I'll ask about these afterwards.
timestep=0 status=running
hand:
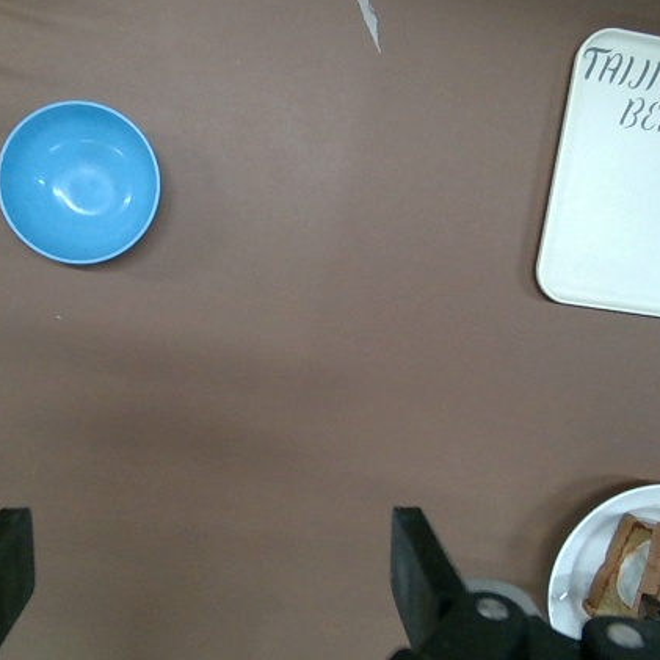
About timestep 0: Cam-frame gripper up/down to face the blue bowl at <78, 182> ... Up.
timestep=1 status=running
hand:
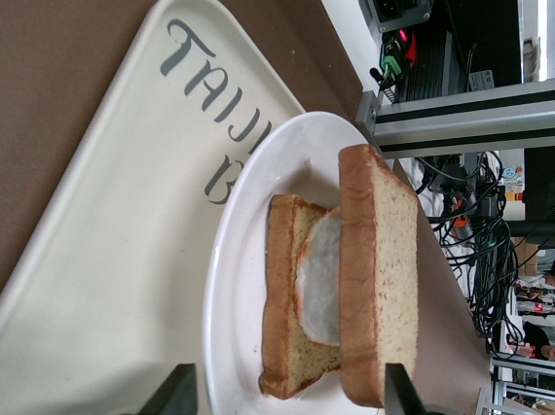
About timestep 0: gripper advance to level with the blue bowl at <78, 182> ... 38.8cm.
